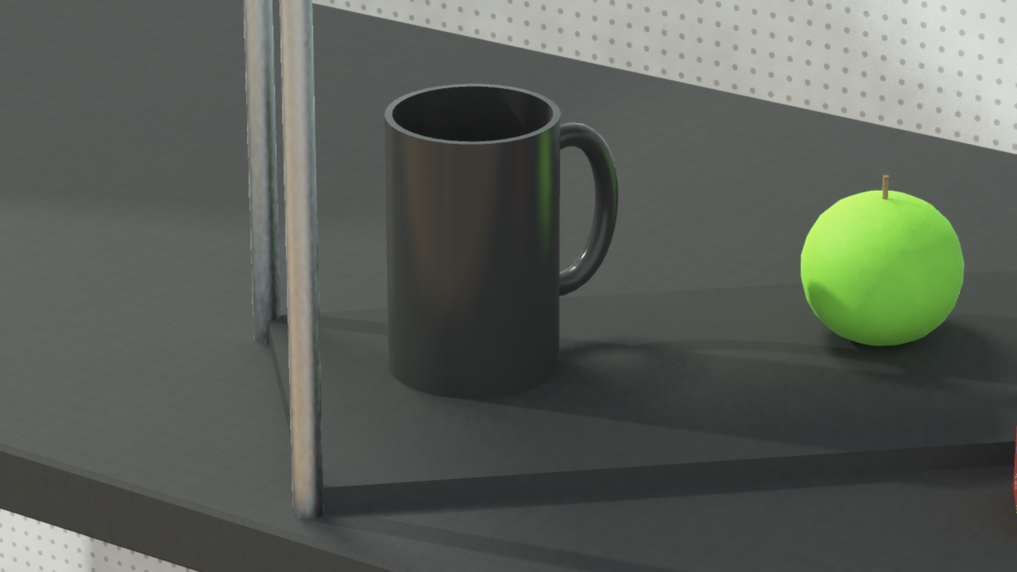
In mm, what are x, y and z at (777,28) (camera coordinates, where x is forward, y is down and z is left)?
(2098, -146, -152)

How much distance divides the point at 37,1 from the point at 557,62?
302 mm

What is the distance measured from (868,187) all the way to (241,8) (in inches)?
16.48

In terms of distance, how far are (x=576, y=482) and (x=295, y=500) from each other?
4.40 inches

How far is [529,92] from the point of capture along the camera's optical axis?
1537 mm

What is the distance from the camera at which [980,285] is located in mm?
1635

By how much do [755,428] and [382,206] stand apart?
1.033ft

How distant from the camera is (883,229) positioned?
1.541 meters

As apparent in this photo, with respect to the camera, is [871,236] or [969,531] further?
[871,236]

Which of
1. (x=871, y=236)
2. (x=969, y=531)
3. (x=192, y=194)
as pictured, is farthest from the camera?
(x=192, y=194)

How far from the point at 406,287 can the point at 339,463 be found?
0.295ft

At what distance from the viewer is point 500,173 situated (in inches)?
58.59

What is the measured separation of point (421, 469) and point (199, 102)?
1.548ft

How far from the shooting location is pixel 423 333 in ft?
4.986

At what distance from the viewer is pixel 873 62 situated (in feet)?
6.791

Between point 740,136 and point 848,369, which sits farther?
point 740,136

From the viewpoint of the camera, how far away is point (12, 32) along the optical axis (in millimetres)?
1988

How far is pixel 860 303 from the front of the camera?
60.71 inches

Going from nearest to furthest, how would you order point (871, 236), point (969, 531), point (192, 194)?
1. point (969, 531)
2. point (871, 236)
3. point (192, 194)

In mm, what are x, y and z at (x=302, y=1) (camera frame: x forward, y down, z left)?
(1364, -105, 76)

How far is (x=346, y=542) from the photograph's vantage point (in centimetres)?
142.7

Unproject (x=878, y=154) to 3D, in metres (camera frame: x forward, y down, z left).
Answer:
(1.816, -0.064, -0.181)

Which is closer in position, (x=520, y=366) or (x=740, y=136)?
(x=520, y=366)
